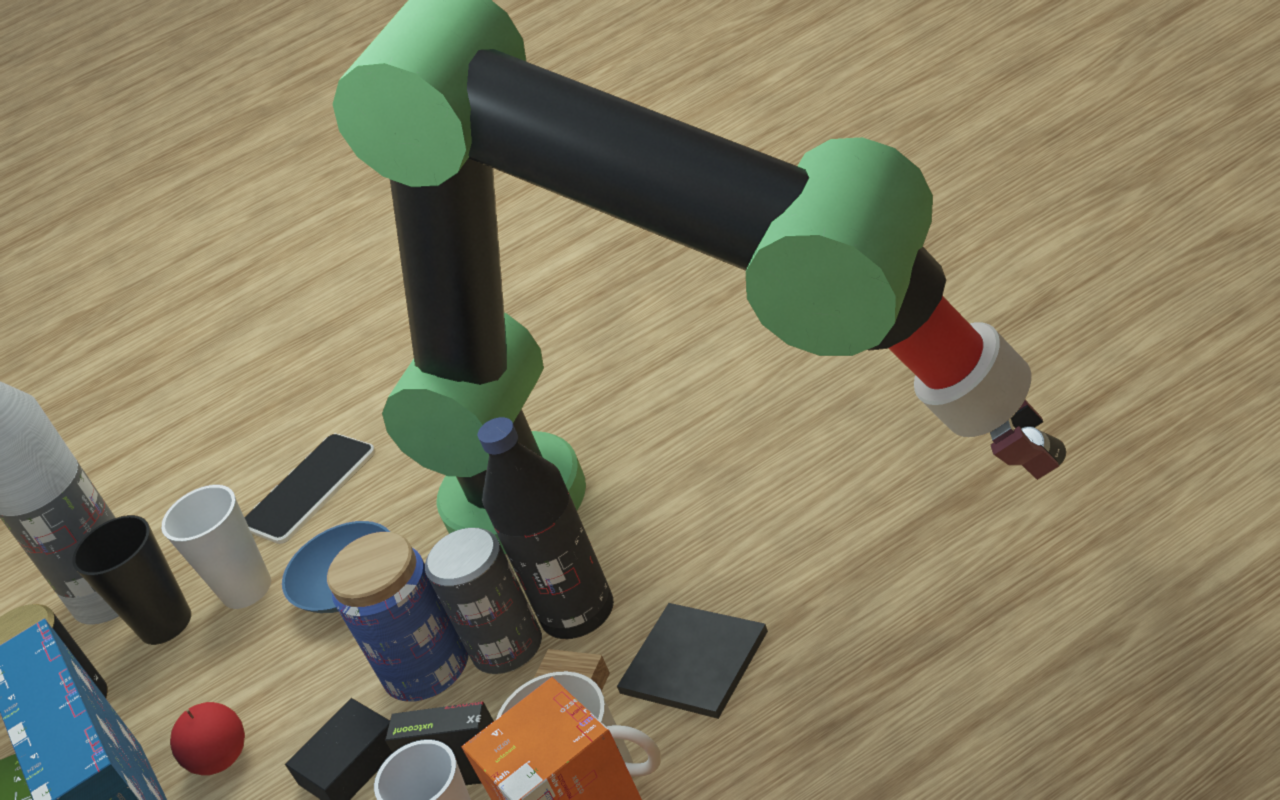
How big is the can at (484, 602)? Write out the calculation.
Physical size ≈ 13.2 cm
Edges: (450, 534), (517, 668)
Size in pixels = √((517 - 450)² + (668 - 534)²) = 150 px
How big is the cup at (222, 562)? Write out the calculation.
Physical size ≈ 12.3 cm
Edges: (188, 493), (245, 606)
Size in pixels = √((245 - 188)² + (606 - 493)²) = 127 px
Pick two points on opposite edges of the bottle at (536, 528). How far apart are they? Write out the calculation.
Physical size ≈ 6.7 cm
Edges: (502, 544), (575, 510)
Size in pixels = √((575 - 502)² + (544 - 510)²) = 81 px
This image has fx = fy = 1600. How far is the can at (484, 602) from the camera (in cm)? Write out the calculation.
Distance from the camera = focal length · physical size / size in pixels = 1600 · 13.2 / 150 = 140.8 cm
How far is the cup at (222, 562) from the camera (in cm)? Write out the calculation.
Distance from the camera = focal length · physical size / size in pixels = 1600 · 12.3 / 127 = 155.0 cm
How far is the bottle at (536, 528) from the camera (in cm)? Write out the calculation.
Distance from the camera = focal length · physical size / size in pixels = 1600 · 6.7 / 81 = 132.3 cm
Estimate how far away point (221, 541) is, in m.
1.498
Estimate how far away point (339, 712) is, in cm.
136.7
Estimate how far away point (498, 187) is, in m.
2.047
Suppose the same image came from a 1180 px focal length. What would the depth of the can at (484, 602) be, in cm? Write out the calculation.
Distance from the camera = focal length · physical size / size in pixels = 1180 · 13.2 / 150 = 103.8 cm
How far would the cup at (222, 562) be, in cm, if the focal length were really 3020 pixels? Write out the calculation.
Distance from the camera = focal length · physical size / size in pixels = 3020 · 12.3 / 127 = 292.5 cm
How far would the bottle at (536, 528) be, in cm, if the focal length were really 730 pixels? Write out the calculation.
Distance from the camera = focal length · physical size / size in pixels = 730 · 6.7 / 81 = 60.4 cm
